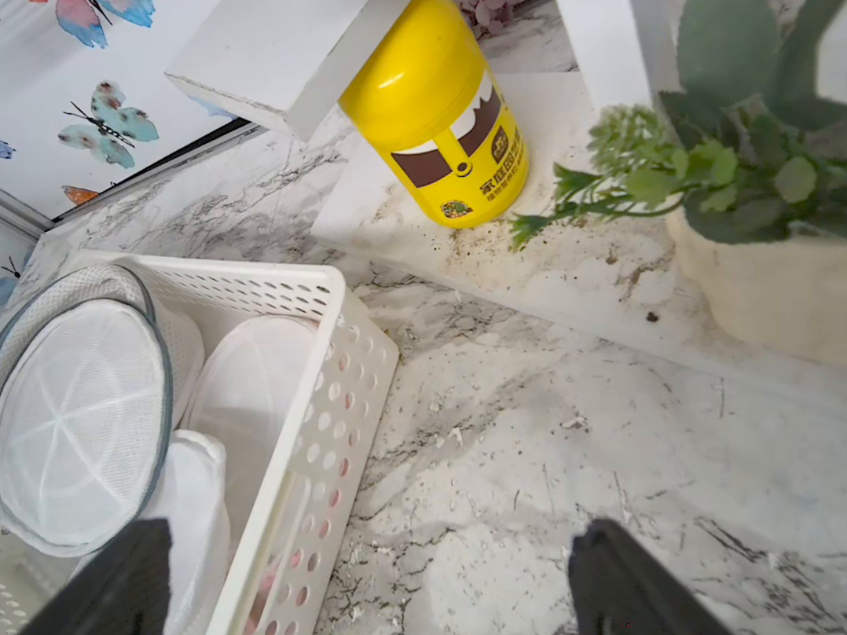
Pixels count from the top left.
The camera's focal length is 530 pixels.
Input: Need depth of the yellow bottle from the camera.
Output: Approx. 0.242 metres
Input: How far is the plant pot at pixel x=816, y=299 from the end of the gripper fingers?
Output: Approx. 0.163 metres
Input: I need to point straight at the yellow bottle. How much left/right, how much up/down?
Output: 0.029 metres to the right, 0.038 metres up
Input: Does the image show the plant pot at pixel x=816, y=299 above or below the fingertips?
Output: Above
